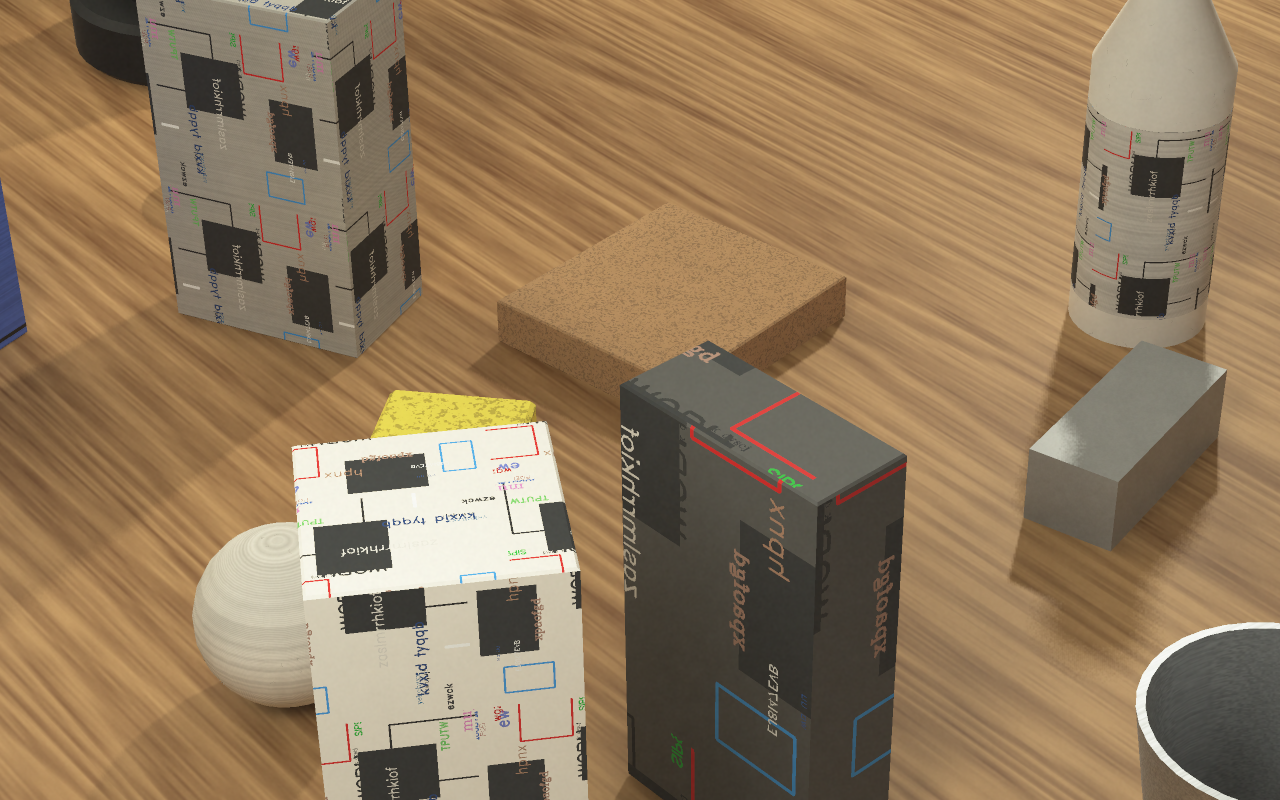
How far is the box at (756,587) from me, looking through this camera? 78.5 centimeters
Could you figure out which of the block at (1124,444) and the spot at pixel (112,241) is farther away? the spot at pixel (112,241)
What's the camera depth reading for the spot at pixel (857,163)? 125.8 centimeters
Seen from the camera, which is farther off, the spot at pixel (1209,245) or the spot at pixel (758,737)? the spot at pixel (1209,245)
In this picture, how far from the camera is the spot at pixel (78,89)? 133.7 centimeters
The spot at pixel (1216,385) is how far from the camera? 103.4 centimeters
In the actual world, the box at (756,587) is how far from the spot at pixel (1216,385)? 32.6 centimeters
